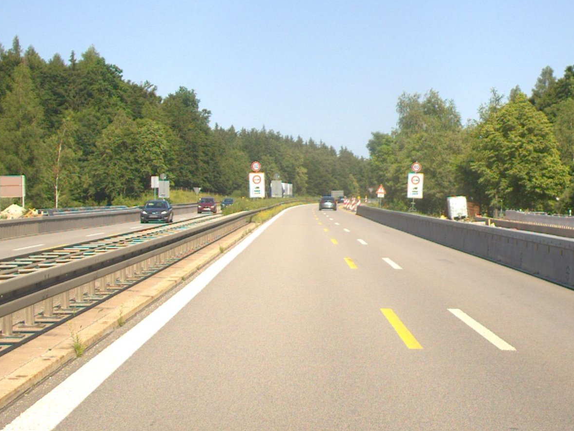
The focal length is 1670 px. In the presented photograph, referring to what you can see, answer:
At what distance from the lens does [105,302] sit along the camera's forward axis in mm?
21132

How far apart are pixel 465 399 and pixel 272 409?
164 centimetres

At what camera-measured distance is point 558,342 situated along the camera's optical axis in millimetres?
17000

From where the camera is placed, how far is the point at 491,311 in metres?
21.6

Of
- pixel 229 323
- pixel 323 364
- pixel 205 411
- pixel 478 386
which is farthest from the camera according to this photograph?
pixel 229 323

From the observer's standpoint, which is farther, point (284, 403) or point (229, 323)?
point (229, 323)

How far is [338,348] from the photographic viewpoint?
16.0 metres

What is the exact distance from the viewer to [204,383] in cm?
1313

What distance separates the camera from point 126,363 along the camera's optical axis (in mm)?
14401

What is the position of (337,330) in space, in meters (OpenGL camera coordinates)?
(0.54, -1.23, -18.11)

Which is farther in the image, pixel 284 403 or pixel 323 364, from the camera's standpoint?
pixel 323 364

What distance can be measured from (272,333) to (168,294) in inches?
221

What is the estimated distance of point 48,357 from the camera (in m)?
14.0

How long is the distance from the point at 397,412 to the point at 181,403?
1510 millimetres

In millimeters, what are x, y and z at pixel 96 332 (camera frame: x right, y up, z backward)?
(-1863, -1139, -16439)

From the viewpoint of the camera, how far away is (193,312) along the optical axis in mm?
20374

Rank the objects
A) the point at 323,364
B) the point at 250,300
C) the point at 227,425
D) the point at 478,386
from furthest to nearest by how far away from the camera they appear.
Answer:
the point at 250,300
the point at 323,364
the point at 478,386
the point at 227,425

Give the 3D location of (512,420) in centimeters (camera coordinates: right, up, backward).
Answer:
(150, -136, -1112)

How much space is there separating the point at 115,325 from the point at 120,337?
619 millimetres

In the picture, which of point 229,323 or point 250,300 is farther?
point 250,300

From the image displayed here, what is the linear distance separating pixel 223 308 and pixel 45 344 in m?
6.24

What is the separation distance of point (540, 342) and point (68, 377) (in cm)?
567

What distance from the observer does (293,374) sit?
13757mm
